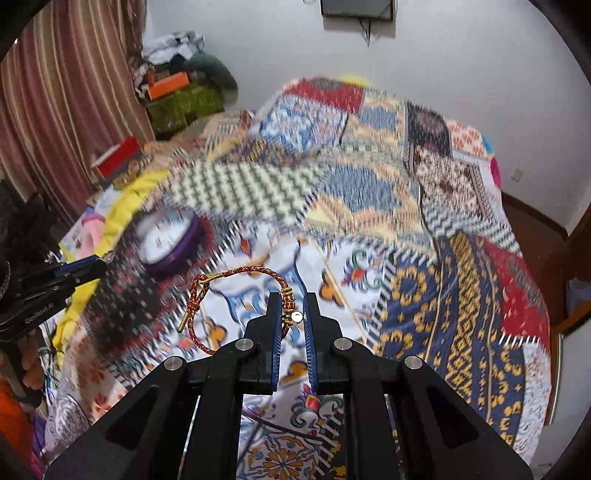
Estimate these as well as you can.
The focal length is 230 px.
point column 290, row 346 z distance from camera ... 20 centimetres
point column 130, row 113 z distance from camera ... 121 centimetres
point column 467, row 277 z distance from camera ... 18 centimetres
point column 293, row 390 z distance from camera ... 17 centimetres
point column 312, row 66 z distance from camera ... 111 centimetres
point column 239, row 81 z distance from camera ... 136 centimetres
